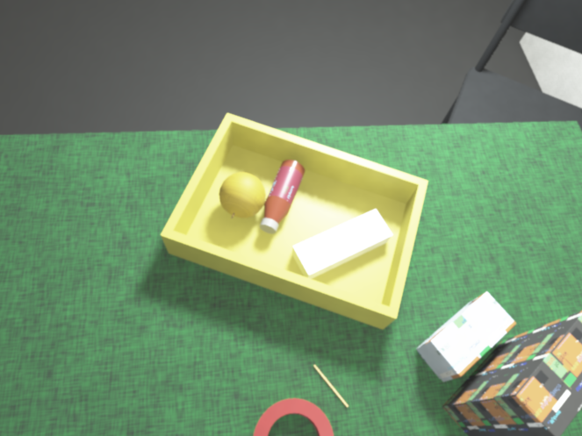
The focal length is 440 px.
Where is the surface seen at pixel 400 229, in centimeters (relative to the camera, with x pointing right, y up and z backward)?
(20.0, -2.1, -78.6)

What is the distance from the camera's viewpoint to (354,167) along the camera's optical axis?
2.555 ft

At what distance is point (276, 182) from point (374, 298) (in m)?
0.265

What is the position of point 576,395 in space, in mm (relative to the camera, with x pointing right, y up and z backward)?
(325, -202, -485)

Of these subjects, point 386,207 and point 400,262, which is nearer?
point 400,262

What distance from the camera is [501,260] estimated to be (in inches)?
31.02

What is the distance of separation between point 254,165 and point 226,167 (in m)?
0.051

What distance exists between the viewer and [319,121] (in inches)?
74.50

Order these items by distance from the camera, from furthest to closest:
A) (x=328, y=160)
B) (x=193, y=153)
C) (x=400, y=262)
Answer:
(x=193, y=153)
(x=328, y=160)
(x=400, y=262)

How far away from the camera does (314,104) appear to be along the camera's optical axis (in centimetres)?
193.2

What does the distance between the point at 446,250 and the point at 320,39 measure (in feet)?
5.349

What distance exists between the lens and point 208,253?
67.4 cm

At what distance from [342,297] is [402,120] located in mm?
1459

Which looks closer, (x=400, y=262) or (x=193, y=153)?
(x=400, y=262)

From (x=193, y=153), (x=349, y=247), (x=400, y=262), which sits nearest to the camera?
(x=400, y=262)

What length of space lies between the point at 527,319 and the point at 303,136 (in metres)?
0.532

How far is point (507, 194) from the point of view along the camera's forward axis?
85.6 cm

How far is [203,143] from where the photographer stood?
84.9 cm

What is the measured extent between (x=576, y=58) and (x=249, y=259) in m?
1.939

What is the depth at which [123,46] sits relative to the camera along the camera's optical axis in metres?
1.988

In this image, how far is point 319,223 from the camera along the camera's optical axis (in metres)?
0.789

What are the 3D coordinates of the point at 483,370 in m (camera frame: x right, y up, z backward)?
(0.294, -0.234, -0.657)

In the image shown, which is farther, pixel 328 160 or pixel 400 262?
pixel 328 160
